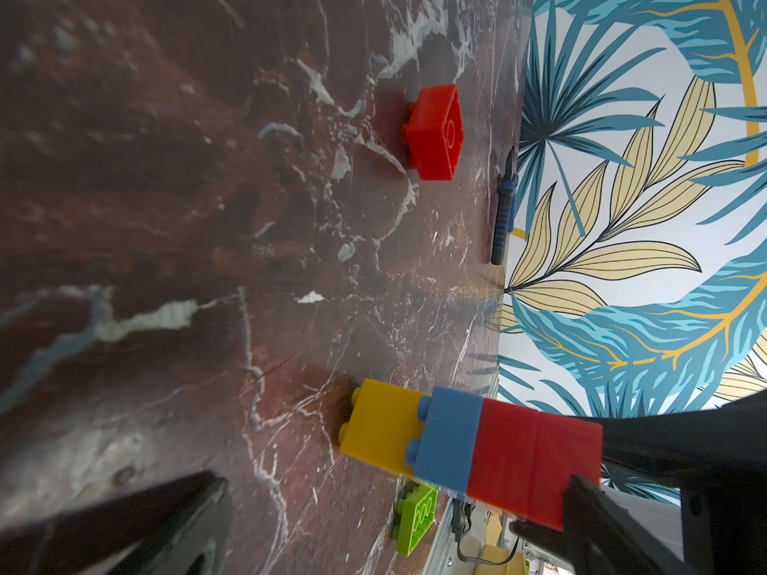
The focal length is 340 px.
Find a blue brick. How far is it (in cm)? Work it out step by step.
Position in the image: (453, 409)
Edge pixels: (422, 435), (474, 446)
Span in the image = √((474 − 422)² + (446 − 435)²) = 53 px
True span ≈ 1.8 cm
Distance = focal length × true span / span in the image = 340 × 1.8 / 53 = 11.5 cm
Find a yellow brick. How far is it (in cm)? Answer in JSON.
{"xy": [383, 424], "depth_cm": 14.1}
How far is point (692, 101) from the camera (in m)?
0.57
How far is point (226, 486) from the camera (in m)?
0.09
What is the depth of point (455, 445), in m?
0.12
